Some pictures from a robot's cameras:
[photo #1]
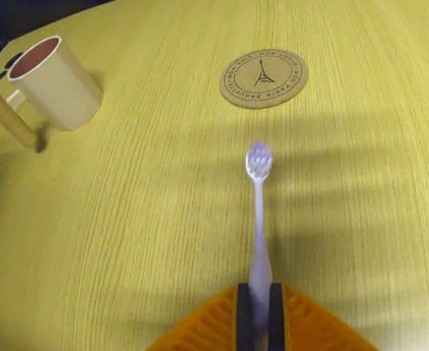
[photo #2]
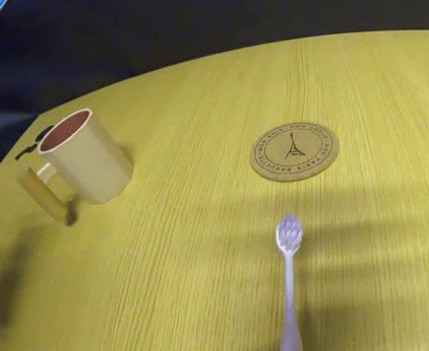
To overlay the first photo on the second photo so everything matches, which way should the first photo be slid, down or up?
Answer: Down.
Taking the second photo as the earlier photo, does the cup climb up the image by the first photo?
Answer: Yes.
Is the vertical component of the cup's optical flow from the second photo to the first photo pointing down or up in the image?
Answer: Up.
